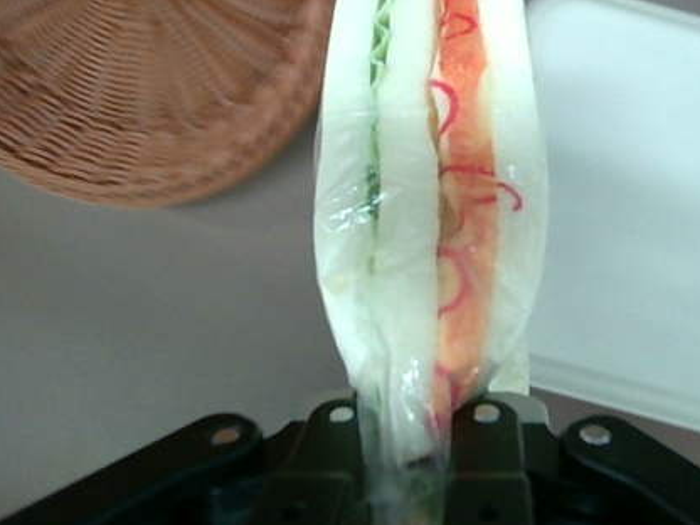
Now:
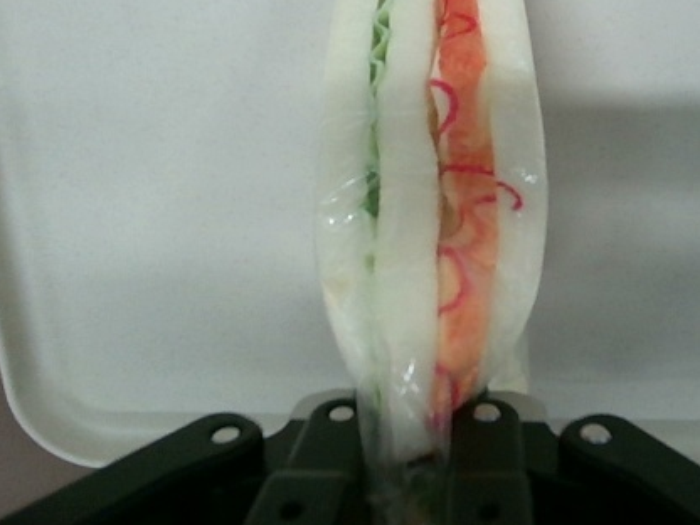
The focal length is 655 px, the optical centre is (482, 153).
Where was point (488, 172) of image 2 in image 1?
moved
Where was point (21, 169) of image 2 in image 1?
hidden
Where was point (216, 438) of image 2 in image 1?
on the gripper
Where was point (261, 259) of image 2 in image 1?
[609, 279]
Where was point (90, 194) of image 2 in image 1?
hidden
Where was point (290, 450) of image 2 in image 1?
on the gripper
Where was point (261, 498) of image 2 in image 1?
on the gripper
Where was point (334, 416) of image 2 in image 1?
on the gripper
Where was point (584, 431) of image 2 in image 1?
on the gripper
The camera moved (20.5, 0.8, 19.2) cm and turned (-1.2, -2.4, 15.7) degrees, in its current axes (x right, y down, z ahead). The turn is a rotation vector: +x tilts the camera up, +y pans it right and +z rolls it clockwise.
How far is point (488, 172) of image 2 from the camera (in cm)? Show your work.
In image 1: it moved, so can't triangulate
Depth ≈ 13.5 cm
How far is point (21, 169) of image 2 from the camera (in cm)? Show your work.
In image 1: hidden, so can't triangulate
Depth ≈ 23.9 cm
